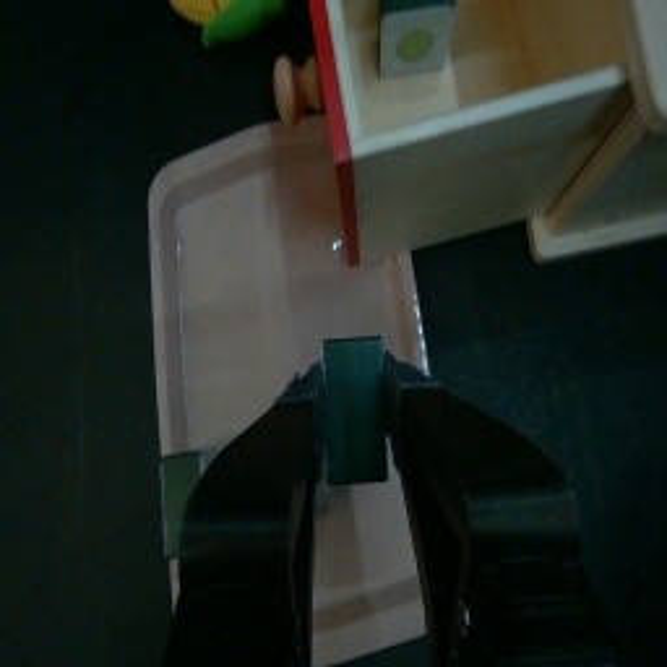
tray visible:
yes
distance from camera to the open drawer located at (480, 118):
13.7 cm
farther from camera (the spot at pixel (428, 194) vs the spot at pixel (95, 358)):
the spot at pixel (95, 358)
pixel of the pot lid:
no pot lid visible
